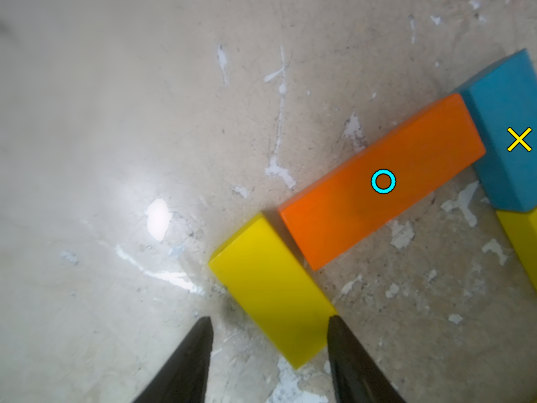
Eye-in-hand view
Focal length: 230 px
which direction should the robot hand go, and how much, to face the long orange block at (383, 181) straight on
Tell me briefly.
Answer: Translate 4.8 cm right and 5.2 cm up.
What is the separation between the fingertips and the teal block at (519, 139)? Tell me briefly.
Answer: Estimated at 13.2 cm.
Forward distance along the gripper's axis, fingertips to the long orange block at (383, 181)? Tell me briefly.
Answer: Close to 2.7 cm.
